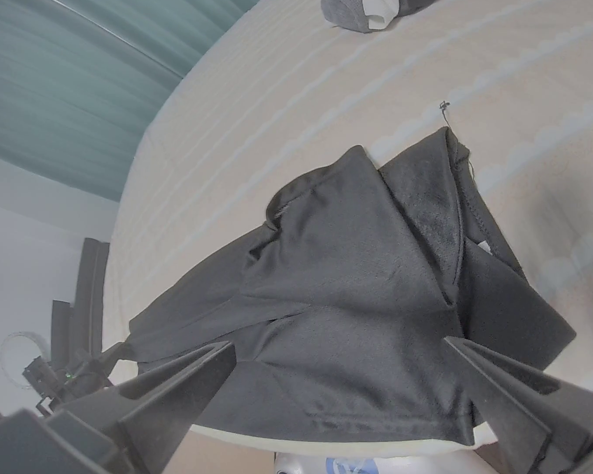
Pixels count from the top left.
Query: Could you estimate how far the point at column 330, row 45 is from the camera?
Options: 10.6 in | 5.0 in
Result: 10.6 in
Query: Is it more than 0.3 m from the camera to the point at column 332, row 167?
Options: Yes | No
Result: No
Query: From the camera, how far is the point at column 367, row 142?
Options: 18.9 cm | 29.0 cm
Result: 18.9 cm
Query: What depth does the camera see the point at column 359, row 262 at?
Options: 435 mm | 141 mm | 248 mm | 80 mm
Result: 141 mm
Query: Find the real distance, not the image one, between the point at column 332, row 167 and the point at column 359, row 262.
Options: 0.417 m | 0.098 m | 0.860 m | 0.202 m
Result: 0.098 m
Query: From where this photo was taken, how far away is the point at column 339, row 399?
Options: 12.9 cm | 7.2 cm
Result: 12.9 cm
